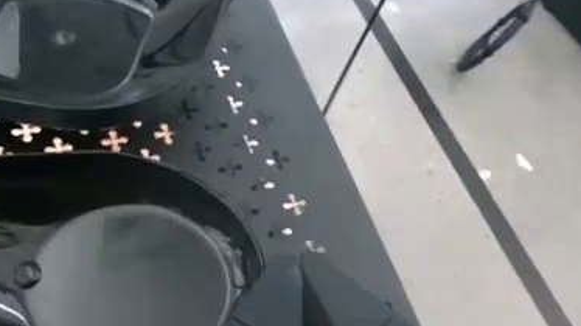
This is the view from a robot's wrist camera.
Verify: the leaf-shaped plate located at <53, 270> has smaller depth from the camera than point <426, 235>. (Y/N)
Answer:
Y
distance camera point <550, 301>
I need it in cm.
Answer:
135.5 cm
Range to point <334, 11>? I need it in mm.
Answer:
1758 mm
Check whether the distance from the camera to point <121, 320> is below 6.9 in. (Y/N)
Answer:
Y
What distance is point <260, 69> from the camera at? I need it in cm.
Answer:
18.1 cm
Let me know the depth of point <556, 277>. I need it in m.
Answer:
1.407 m
